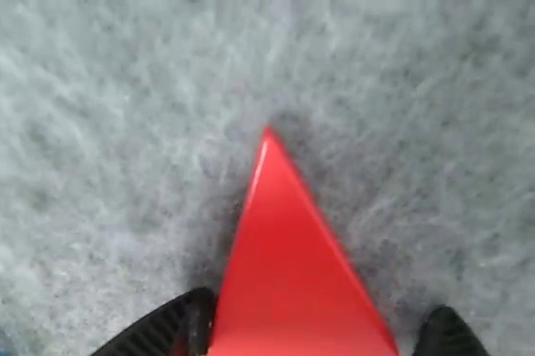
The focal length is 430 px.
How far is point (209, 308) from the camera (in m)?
0.108
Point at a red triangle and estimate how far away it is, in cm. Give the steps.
Location: (301, 330)
Edges: (223, 282), (384, 325)
Span in the image = sqrt((384 - 223)**2 + (325 - 282)**2) = 167 px
Real span ~ 4.1 cm
Distance = focal length * real span / span in the image = 430 * 4.1 / 167 = 10.6 cm
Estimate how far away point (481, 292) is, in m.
0.107
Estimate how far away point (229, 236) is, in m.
0.103
